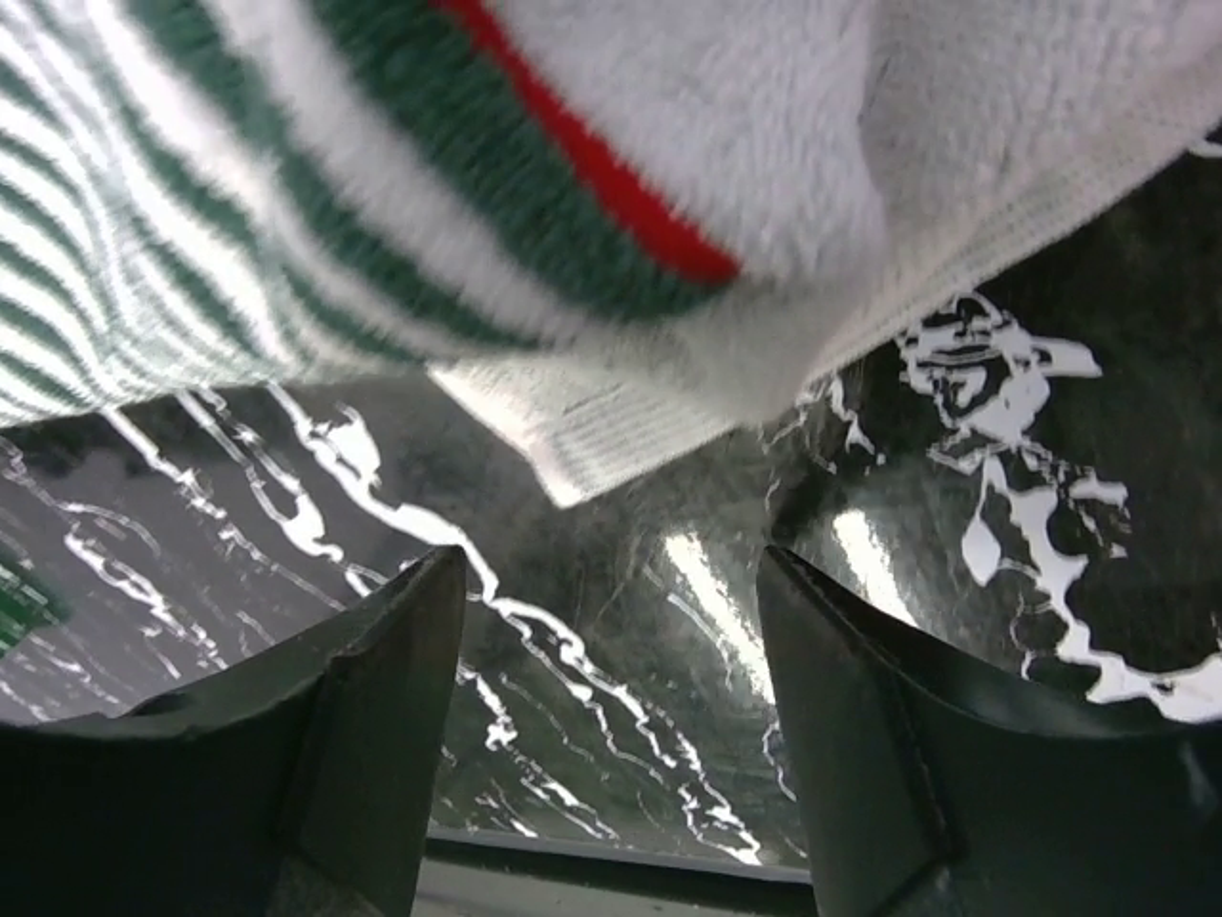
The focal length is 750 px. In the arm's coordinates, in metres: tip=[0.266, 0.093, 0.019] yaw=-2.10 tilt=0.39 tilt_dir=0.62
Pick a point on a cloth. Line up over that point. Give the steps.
Cloth: at (631, 218)
Going straight down, the gripper lands at: (635, 512)
Offset right in the picture ≈ 0.018 m
Offset up in the picture ≈ 0.087 m
Picture right, in the arm's axes = (cos(yaw), sin(yaw)) = (cos(-2.10), sin(-2.10)) = (-0.505, -0.863)
Picture up, in the arm's axes = (-sin(yaw), cos(yaw)) = (0.863, -0.505)
Move = offset right × picture right + offset up × picture up = 0.018 × (-0.505, -0.863) + 0.087 × (0.863, -0.505) = (0.066, -0.059) m
Target = tip + move = (0.266, 0.093) + (0.066, -0.059) = (0.332, 0.034) m
Distance to move = √(0.066² + (-0.059)²) = 0.089 m
Lined up already (within 0.02 m)? 0.089 ≥ 0.02, so no
